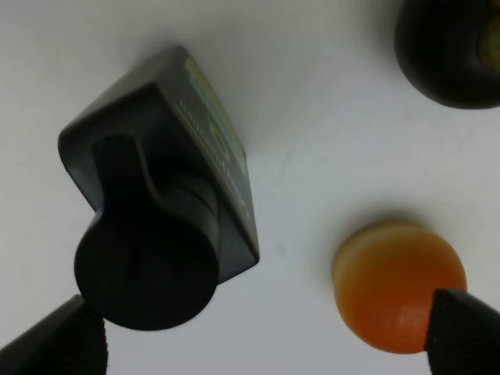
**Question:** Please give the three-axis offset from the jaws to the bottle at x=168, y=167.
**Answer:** left by 29mm / up by 27mm / forward by 32mm

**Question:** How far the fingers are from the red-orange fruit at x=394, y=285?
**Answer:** 120mm

